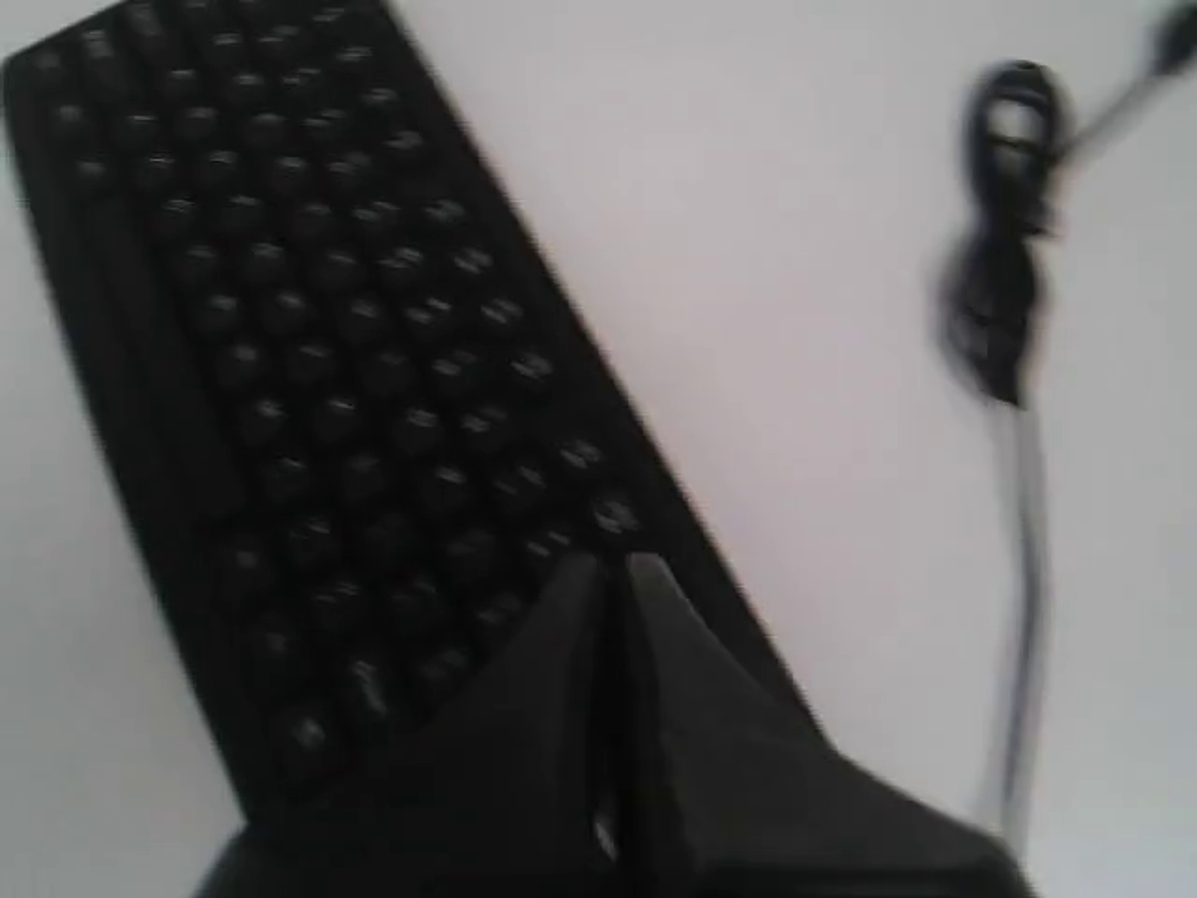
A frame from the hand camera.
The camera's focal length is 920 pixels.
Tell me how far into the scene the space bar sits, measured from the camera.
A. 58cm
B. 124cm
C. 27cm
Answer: C
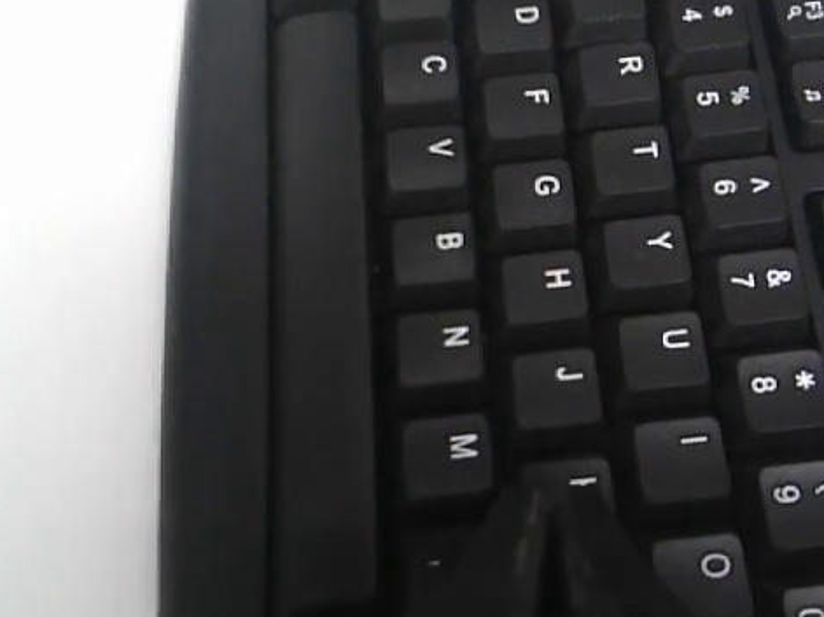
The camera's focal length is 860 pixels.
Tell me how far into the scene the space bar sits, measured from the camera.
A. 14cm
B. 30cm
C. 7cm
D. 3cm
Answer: A
